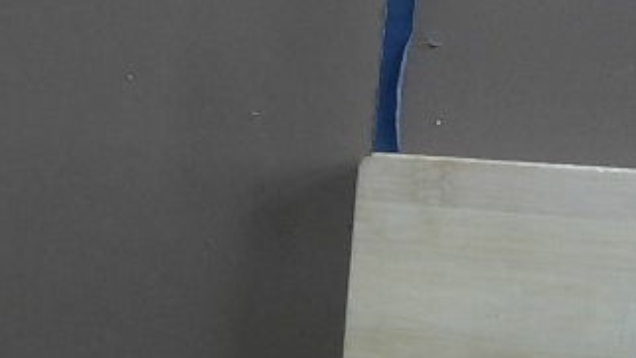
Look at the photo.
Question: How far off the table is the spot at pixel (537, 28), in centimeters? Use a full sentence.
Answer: The spot at pixel (537, 28) is 0.0 cm above the table.

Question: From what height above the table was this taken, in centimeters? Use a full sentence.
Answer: The lens's height over the table is 30.3 cm.

